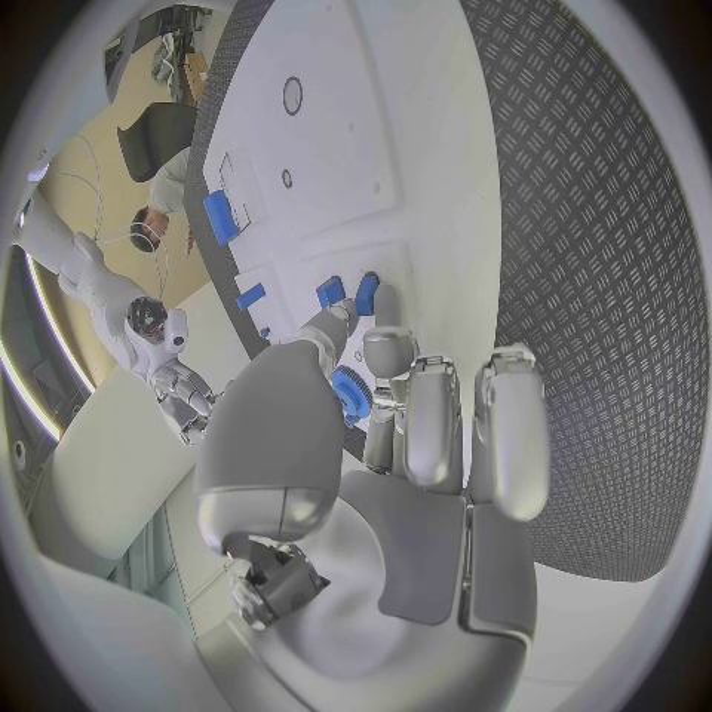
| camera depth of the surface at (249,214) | 165 mm |
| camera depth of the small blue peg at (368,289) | 120 mm |
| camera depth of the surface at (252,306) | 295 mm |
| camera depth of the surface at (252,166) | 148 mm |
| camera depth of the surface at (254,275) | 239 mm |
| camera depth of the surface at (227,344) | 1277 mm |
